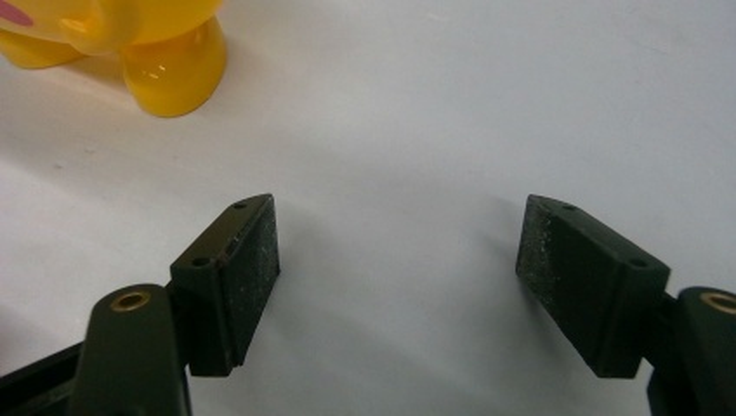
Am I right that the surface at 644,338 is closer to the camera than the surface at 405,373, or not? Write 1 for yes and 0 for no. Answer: 1
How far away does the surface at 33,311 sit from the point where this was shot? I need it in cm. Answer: 9.8 centimeters
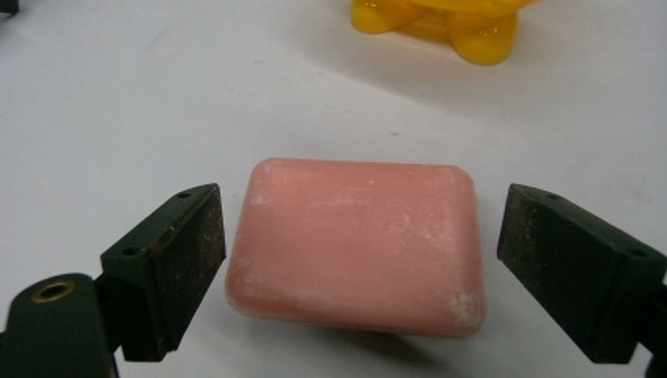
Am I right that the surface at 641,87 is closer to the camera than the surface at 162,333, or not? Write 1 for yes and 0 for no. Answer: 0
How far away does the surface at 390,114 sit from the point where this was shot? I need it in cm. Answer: 16.0 centimeters
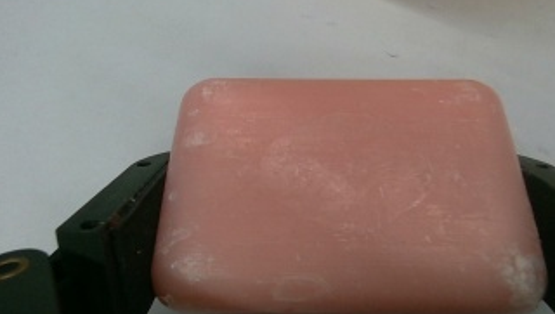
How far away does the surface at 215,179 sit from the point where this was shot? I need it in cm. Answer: 7.3 centimeters
